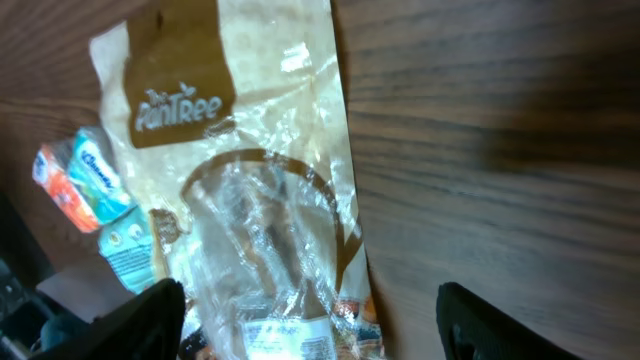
<question>In standard image coordinates, where y grows downward, which of the beige PanTree pouch at (x=223, y=115) or the barcode label at (x=278, y=339) has the smaller y value?</question>
<answer>the beige PanTree pouch</answer>
<question>If the image were cropped to keep only x >= width / 2, would the beige PanTree pouch at (x=223, y=115) be cut out?</question>
<answer>yes</answer>
